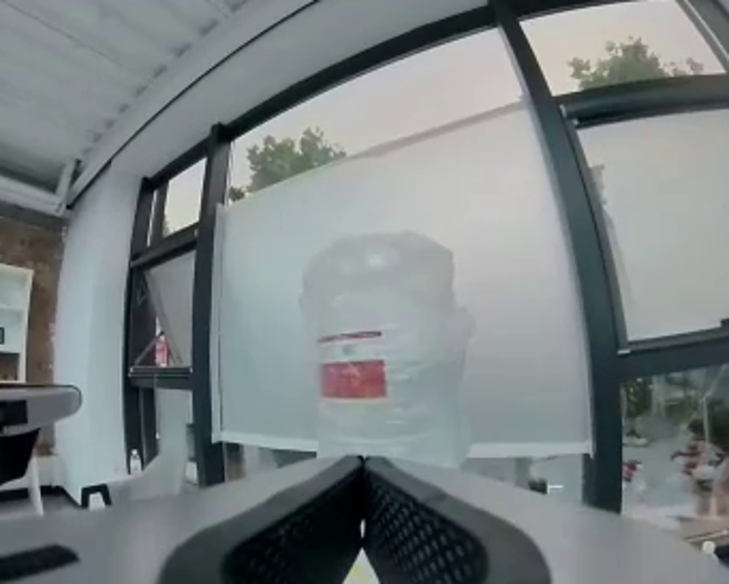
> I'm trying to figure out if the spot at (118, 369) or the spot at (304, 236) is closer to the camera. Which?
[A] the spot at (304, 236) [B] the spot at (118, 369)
A
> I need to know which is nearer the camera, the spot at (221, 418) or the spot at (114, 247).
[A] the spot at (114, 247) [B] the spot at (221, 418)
B
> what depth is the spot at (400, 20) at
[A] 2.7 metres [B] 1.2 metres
B
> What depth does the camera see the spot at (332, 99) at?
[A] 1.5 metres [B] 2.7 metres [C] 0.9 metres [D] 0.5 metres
A
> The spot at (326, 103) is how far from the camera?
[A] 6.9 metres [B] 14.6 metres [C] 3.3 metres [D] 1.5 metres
D
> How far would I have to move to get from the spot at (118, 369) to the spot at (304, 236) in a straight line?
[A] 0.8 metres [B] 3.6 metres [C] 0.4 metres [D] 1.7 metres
D
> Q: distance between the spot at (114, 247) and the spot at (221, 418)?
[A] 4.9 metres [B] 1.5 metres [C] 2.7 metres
B
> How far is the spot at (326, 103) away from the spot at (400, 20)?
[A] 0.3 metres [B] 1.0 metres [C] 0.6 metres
C
